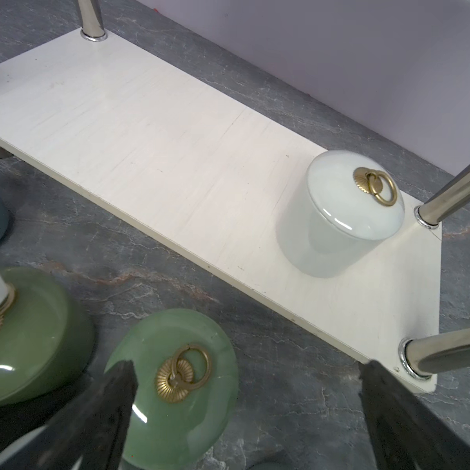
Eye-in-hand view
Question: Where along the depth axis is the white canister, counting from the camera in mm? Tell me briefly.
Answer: Its depth is about 172 mm.

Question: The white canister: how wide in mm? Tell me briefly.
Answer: Probably around 68 mm.

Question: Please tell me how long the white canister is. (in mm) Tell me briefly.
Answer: I'd say 96 mm.

